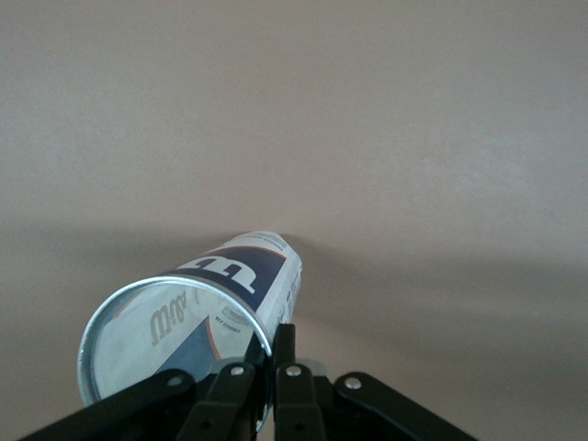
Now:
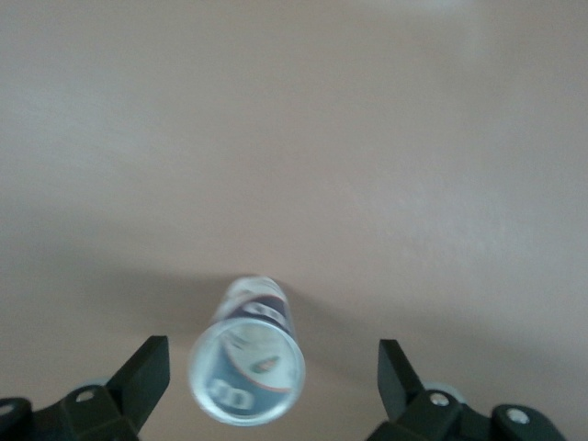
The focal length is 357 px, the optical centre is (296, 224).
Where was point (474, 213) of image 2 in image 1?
[516, 94]
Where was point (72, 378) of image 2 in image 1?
[32, 386]
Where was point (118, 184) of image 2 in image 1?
[36, 138]
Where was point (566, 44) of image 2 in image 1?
out of view
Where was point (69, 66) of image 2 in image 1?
out of view
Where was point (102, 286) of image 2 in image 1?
[44, 270]
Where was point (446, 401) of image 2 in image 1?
on the gripper
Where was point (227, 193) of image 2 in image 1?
[174, 126]
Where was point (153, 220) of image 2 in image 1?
[90, 178]
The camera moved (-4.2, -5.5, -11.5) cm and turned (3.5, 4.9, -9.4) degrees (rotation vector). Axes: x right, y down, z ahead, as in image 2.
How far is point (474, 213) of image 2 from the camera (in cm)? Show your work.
In image 1: (516, 94)
Lens distortion: small
Without the rotation = (516, 94) rotated by (-3.5, -4.9, 9.4) degrees = (488, 156)
Disparity in y = 156 − 213 = -57 px
Pixels from centre = 156 − 224 = -68 px
Depth = (focal length × move down − pixels from centre × move ahead) ÷ disparity = (357 × (-5.5) − (-68) × (-11.5)) ÷ (-57) = (-1963.5 − 782) ÷ (-57) = -2745.5 ÷ (-57) = 48.2 cm
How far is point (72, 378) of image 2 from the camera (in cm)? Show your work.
In image 1: (32, 386)
Lens distortion: small
Without the rotation = (32, 386) rotated by (-3.5, -4.9, 9.4) degrees = (-55, 373)
Disparity in x = -55 − 72 = -127 px
Pixels from centre = -55 − 296 = -351 px
Depth = (focal length × move right − pixels from centre × move ahead) ÷ disparity = (357 × (-4.2) − (-351) × (-11.5)) ÷ (-127) = (-1499.4 − 4036.5) ÷ (-127) = -5535.9 ÷ (-127) = 43.6 cm
